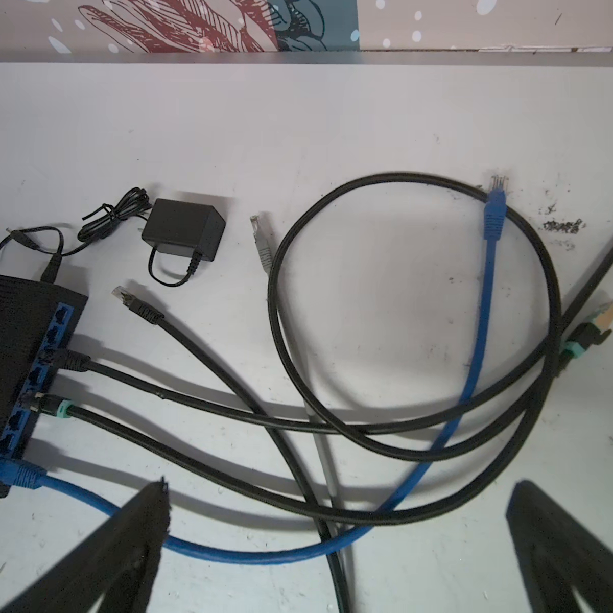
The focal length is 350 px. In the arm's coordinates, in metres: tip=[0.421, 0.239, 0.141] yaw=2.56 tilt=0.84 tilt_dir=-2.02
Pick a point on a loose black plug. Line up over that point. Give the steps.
Loose black plug: at (131, 298)
Going straight down, the gripper lands at: (365, 466)
Offset right in the image ≈ -0.174 m
Offset up in the image ≈ 0.110 m
Image right, in the arm's axes = (cos(yaw), sin(yaw)) = (cos(2.56), sin(2.56)) = (-0.836, 0.549)
Image up, in the arm's axes = (-sin(yaw), cos(yaw)) = (-0.549, -0.836)
Move = offset right * image right + offset up * image up = -0.174 * (-0.836, 0.549) + 0.110 * (-0.549, -0.836) = (0.085, -0.187) m
Goal = tip + move = (0.421, 0.239) + (0.085, -0.187) = (0.506, 0.052) m
Distance to move = sqrt(0.085^2 + (-0.187)^2) = 0.205 m
Lined up before moving (within 0.02 m)? 0.205 >= 0.02, so no
